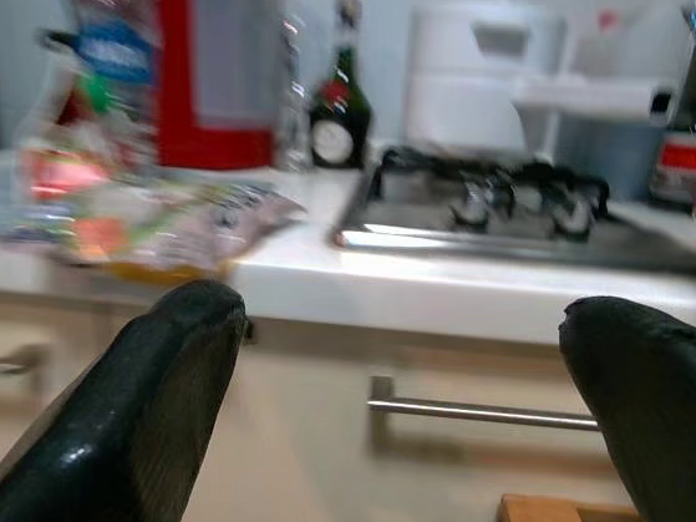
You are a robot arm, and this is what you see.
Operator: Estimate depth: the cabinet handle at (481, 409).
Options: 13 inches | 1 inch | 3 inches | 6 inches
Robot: 13 inches
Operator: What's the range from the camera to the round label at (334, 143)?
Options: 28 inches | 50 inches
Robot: 28 inches
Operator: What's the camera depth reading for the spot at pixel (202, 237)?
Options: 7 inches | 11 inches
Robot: 11 inches
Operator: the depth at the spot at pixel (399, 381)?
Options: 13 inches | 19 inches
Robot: 13 inches
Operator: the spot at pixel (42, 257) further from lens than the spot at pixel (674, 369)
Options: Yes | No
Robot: Yes
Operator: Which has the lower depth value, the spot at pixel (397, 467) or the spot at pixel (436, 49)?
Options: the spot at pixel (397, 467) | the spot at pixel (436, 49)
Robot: the spot at pixel (397, 467)
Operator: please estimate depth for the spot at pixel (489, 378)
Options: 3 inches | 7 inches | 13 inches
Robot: 13 inches
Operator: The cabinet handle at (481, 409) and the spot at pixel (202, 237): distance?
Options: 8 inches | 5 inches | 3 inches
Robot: 8 inches
